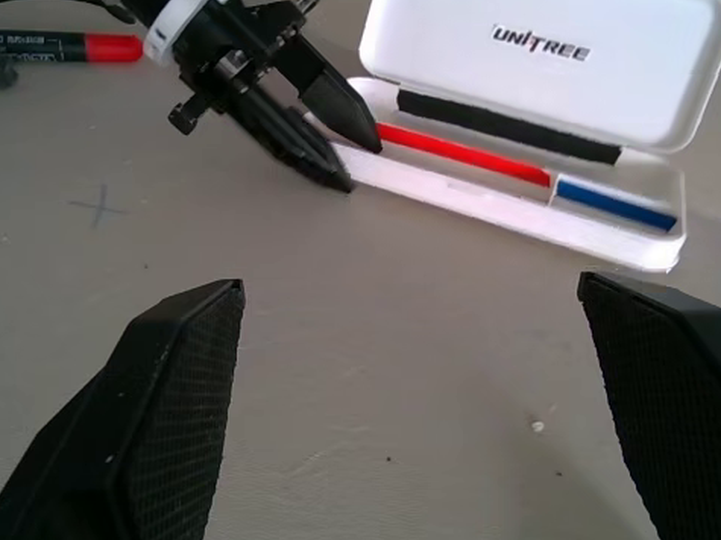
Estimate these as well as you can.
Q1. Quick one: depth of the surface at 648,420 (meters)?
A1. 0.081 m.

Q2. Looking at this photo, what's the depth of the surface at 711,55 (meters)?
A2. 0.292 m.

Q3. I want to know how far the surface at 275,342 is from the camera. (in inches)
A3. 9.4 in.

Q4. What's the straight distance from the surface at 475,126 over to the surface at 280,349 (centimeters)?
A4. 18.7 cm.

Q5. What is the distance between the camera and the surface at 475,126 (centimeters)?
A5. 34.5 cm.

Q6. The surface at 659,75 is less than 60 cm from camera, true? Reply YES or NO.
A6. YES.

